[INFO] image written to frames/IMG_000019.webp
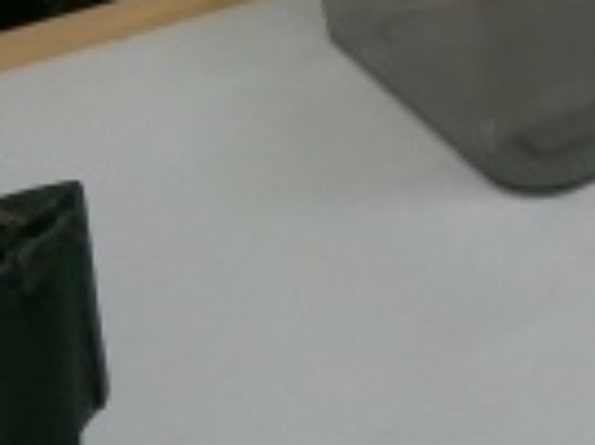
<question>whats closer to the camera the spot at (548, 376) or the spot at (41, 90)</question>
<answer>The spot at (548, 376)</answer>
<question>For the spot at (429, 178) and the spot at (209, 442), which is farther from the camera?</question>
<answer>The spot at (429, 178)</answer>
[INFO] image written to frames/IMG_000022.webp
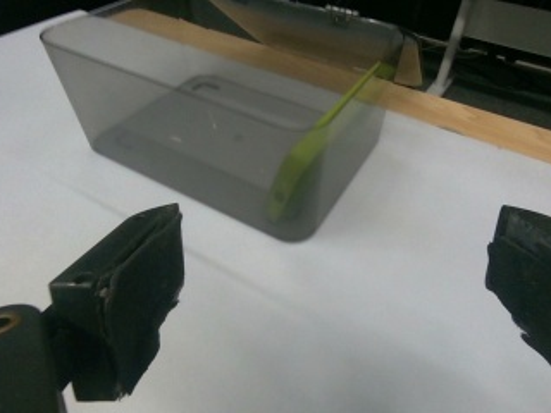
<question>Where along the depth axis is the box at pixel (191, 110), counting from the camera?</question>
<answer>About 22.9 centimetres</answer>
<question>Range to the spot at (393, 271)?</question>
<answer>About 25.0 centimetres</answer>
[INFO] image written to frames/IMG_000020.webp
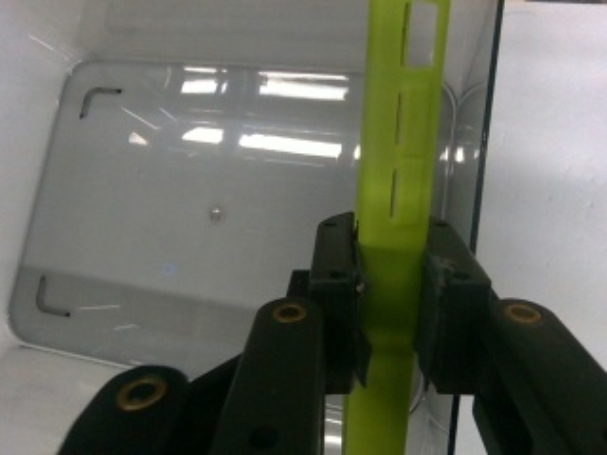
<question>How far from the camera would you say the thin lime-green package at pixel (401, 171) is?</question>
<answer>About 8.2 centimetres</answer>
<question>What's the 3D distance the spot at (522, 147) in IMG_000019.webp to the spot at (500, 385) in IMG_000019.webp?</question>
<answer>About 8.1 centimetres</answer>
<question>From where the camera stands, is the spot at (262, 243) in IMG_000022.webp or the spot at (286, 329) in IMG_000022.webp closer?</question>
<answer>The spot at (286, 329) in IMG_000022.webp</answer>
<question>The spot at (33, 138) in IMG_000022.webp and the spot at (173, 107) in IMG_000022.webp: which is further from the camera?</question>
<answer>The spot at (33, 138) in IMG_000022.webp</answer>
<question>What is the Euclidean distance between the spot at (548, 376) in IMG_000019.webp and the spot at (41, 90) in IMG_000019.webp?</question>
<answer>About 26.0 centimetres</answer>
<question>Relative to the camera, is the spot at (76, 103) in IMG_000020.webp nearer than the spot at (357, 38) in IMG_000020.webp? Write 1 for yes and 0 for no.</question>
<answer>0</answer>
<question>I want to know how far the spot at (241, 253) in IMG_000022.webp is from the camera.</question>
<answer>About 26.2 centimetres</answer>
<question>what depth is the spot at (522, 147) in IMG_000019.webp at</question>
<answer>About 28.0 centimetres</answer>
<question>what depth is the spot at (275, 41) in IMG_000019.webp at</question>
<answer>About 41.0 centimetres</answer>
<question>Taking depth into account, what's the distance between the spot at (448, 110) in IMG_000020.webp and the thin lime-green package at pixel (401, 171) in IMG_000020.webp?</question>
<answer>About 13.2 centimetres</answer>
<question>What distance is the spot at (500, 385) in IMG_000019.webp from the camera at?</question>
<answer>About 23.2 centimetres</answer>
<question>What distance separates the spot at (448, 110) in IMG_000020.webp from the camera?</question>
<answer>About 19.5 centimetres</answer>
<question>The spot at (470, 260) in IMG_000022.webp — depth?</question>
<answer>About 25.4 centimetres</answer>
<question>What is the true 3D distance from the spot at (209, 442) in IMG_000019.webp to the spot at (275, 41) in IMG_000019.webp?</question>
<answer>About 21.5 centimetres</answer>
